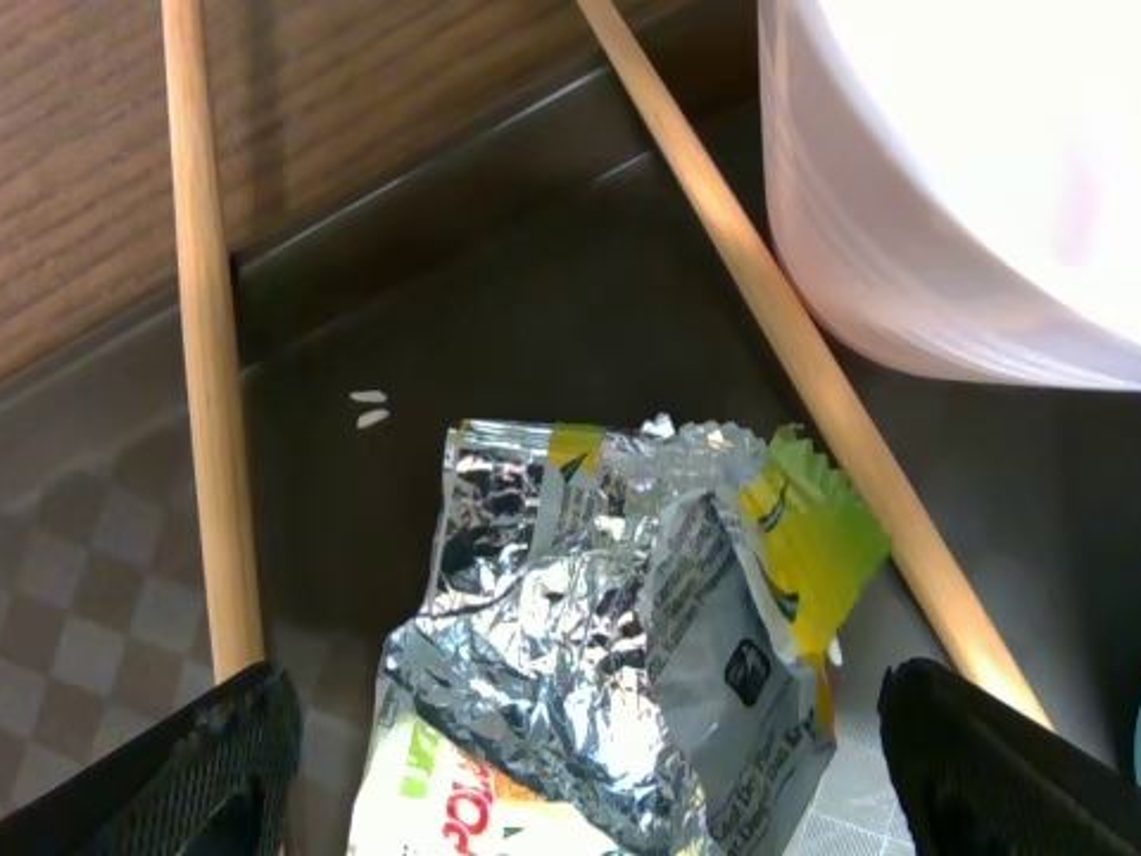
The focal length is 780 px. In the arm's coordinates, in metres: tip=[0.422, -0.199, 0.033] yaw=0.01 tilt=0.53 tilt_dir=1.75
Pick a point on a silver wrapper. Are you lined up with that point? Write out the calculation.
Silver wrapper: at (526, 657)
Going straight down, the gripper lands at: (592, 679)
Offset right in the picture ≈ -0.010 m
Offset up in the picture ≈ 0.002 m
Picture right, in the arm's axes = (cos(yaw), sin(yaw)) = (cos(0.01), sin(0.01)) = (1.000, 0.010)
Picture up, in the arm's axes = (-sin(yaw), cos(yaw)) = (-0.010, 1.000)
Move = offset right × picture right + offset up × picture up = -0.010 × (1.000, 0.010) + 0.002 × (-0.010, 1.000) = (-0.010, 0.002) m
New position = tip + move = (0.422, -0.199) + (-0.010, 0.002) = (0.412, -0.197) m
Length of the move = √((-0.010)² + 0.002²) = 0.010 m
Lined up (within 0.02 m)? 0.010 < 0.02, so yes
